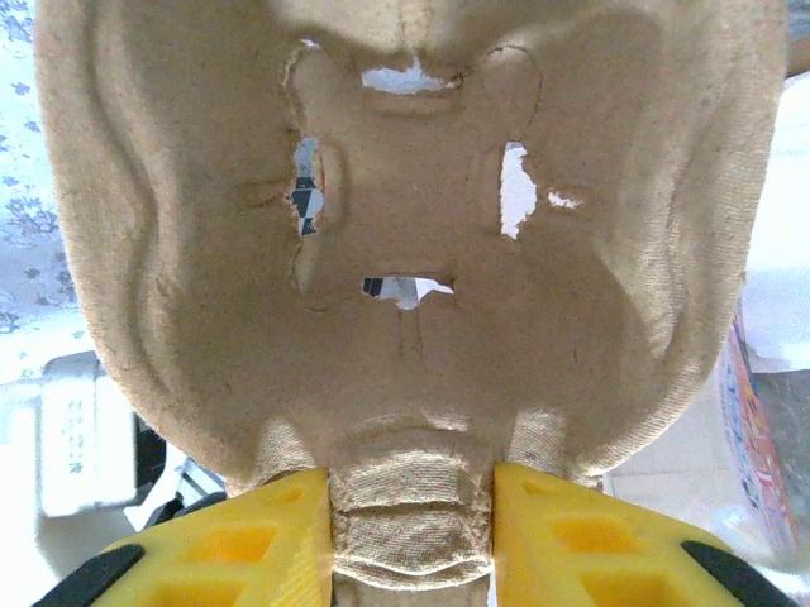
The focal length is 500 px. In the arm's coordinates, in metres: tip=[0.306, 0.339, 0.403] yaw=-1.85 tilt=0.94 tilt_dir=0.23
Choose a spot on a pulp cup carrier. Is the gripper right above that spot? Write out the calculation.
Pulp cup carrier: at (405, 228)
Spot straight below the gripper: (412, 491)
Offset right in the picture ≈ 0.003 m
Offset up in the picture ≈ 0.053 m
Picture right, in the arm's axes = (cos(yaw), sin(yaw)) = (cos(-1.85), sin(-1.85)) = (-0.276, -0.961)
Picture up, in the arm's axes = (-sin(yaw), cos(yaw)) = (0.961, -0.276)
Move = offset right · picture right + offset up · picture up = 0.003 · (-0.276, -0.961) + 0.053 · (0.961, -0.276) = (0.050, -0.018) m
Target = tip + move = (0.306, 0.339) + (0.050, -0.018) = (0.356, 0.321) m
Length of the move = √(0.050² + (-0.018)²) = 0.053 m
Lined up (within 0.02 m)? 0.053 ≥ 0.02, so no
